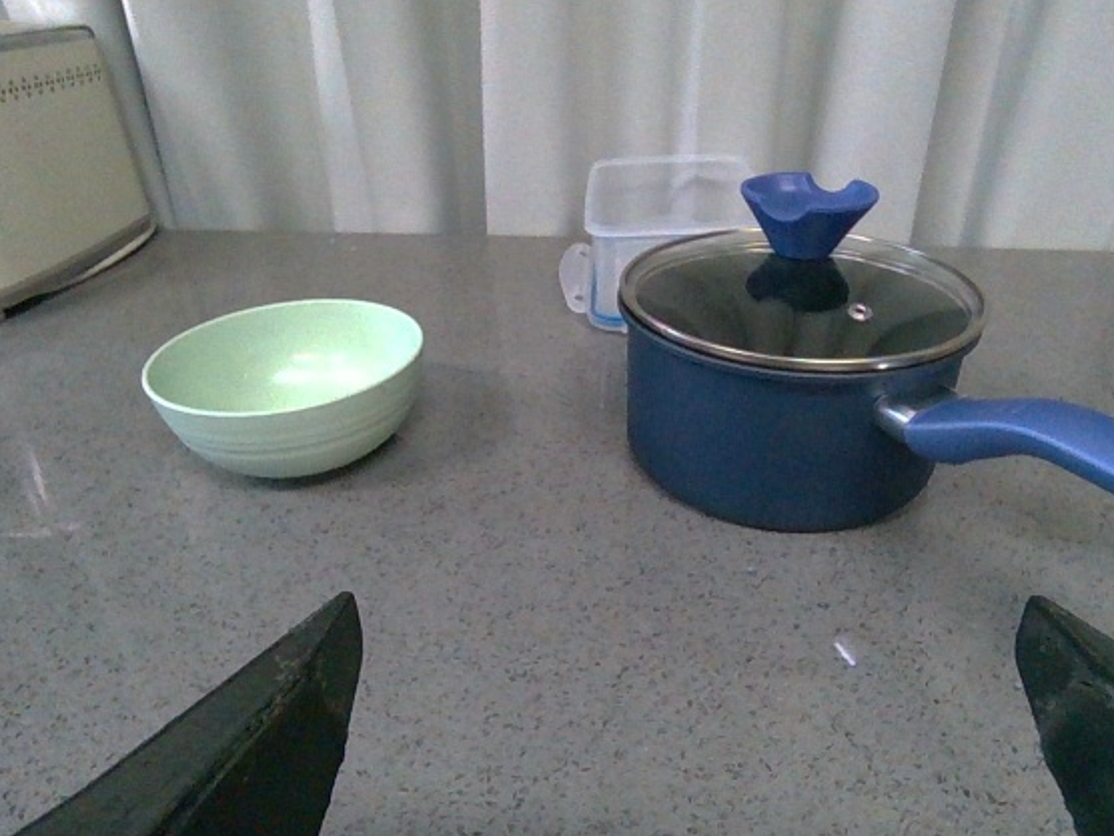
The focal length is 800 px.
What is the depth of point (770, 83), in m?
0.67
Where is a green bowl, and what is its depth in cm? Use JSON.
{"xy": [293, 387], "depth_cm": 45.7}
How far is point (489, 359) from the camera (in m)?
0.52
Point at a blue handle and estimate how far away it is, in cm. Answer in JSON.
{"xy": [804, 217], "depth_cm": 33.9}
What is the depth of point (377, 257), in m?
0.70
